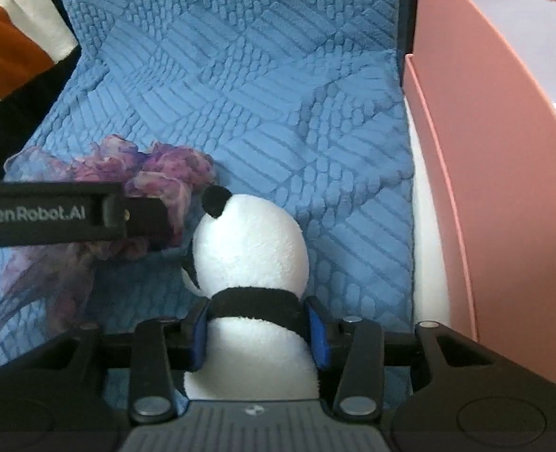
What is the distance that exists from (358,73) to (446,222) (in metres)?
0.155

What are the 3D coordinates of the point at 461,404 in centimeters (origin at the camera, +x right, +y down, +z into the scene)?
(3.5, 3.3, 5.3)

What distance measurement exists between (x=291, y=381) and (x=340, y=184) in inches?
5.18

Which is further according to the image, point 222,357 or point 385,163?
point 385,163

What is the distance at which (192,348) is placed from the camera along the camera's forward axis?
0.087 m

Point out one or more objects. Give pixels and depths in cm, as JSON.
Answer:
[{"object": "pink box", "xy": [511, 165], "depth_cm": 11.1}, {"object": "small black-and-white panda plush", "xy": [251, 259], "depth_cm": 12.2}]

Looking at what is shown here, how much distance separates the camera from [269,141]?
0.227m

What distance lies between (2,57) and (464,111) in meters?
0.423

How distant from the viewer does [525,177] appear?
0.101 metres

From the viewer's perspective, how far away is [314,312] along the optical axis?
110 mm

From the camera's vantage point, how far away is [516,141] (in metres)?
0.106

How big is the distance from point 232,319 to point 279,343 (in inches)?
0.63

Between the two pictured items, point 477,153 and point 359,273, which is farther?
point 359,273

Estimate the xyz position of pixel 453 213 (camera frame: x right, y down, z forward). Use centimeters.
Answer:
(9.2, -0.6, 16.8)

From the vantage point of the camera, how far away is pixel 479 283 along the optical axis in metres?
0.137

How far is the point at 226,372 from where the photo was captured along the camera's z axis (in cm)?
9.3

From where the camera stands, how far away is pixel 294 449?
4.7 centimetres

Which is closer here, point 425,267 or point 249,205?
point 249,205
